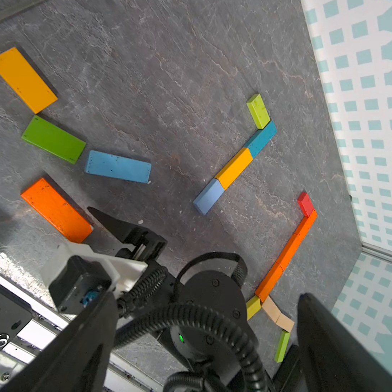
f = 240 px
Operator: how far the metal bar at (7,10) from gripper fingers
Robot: ~33.8 cm
